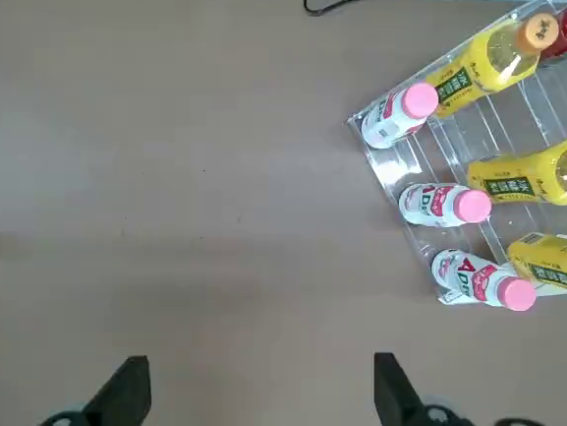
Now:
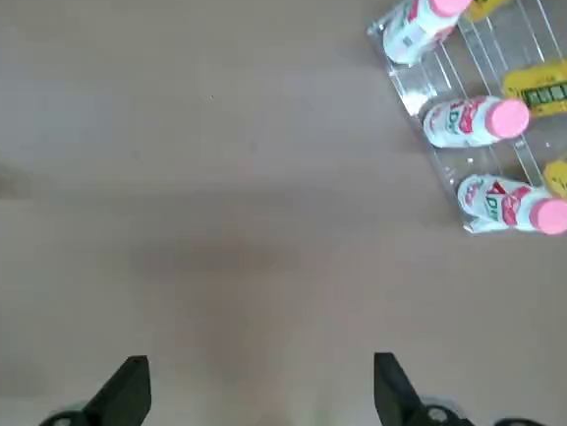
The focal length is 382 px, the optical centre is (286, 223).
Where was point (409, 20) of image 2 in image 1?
[384, 116]
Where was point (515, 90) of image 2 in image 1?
[478, 178]
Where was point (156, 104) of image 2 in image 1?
[150, 175]
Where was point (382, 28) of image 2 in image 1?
[360, 117]
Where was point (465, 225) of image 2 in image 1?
[439, 297]
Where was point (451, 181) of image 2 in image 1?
[425, 254]
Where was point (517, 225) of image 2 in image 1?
[486, 301]
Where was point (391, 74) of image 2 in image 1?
[368, 156]
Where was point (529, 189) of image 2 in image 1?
[495, 267]
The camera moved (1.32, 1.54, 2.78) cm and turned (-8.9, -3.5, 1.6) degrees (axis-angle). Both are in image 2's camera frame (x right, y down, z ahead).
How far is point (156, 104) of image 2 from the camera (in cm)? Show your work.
Match in image 1: (150, 175)
Lens distortion: small
Without the rotation = (150, 175) rotated by (8.9, 3.5, -1.6) degrees = (170, 118)
Shift in x = 170 - 156 = 14 px
Pixels from centre = 170 - 286 = -116 px
Depth = (focal length * move right - pixels from centre * move ahead) / shift = (382 * 1.32 - (-116) * 2.78) / 14 = (504.24 - (-322.48)) / 14 = 826.72 / 14 = 59.1 cm
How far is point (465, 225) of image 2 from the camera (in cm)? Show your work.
Match in image 1: (439, 297)
Lens distortion: small
Without the rotation = (439, 297) rotated by (8.9, 3.5, -1.6) degrees = (465, 233)
Shift in y = 233 - 225 = 8 px, too small to triangulate
Estimated depth: about 61.6 cm
